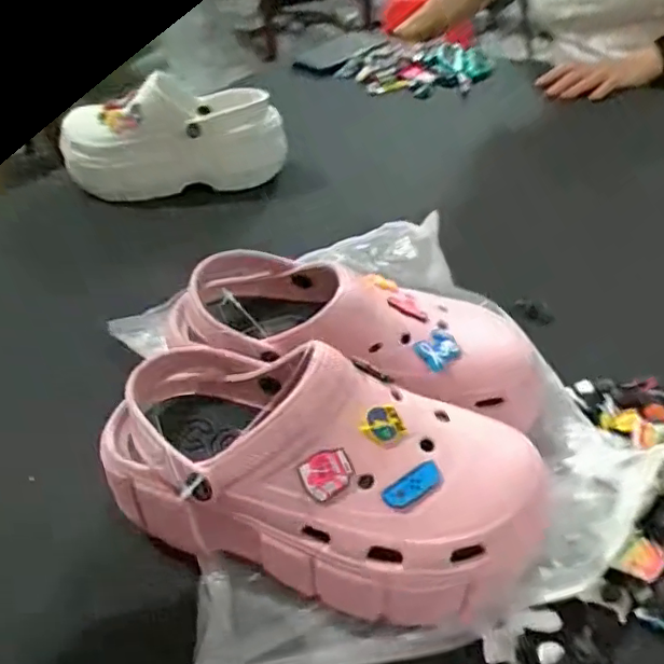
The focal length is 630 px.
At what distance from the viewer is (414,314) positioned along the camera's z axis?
1.359 ft

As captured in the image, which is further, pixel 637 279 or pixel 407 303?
pixel 637 279

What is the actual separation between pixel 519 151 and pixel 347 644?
651 mm

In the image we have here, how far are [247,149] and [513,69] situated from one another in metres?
0.489

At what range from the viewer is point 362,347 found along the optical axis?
39.4 centimetres

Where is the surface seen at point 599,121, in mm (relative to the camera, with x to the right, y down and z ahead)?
(321, -253, 761)

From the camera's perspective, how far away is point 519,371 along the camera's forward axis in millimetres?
398

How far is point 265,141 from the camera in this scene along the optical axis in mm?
741

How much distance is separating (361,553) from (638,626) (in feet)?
0.538

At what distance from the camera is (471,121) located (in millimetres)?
1095

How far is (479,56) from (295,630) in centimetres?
94.3

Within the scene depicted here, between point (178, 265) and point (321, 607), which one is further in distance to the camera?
point (178, 265)

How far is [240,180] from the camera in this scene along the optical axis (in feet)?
2.529

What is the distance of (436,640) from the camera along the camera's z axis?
34.4 centimetres

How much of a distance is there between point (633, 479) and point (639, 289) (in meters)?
0.544

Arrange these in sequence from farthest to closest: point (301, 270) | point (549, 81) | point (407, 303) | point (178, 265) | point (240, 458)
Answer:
point (549, 81) → point (178, 265) → point (301, 270) → point (407, 303) → point (240, 458)

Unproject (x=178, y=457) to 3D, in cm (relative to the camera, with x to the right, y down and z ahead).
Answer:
(-8.5, 6.9, 35.0)

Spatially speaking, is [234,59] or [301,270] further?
[234,59]

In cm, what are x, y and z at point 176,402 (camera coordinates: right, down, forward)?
(-10.3, 4.7, 41.9)

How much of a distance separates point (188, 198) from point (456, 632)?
548mm

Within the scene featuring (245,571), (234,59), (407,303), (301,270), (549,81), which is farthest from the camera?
(234,59)

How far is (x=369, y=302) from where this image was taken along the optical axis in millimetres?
402

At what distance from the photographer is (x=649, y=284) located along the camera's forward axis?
33.45 inches
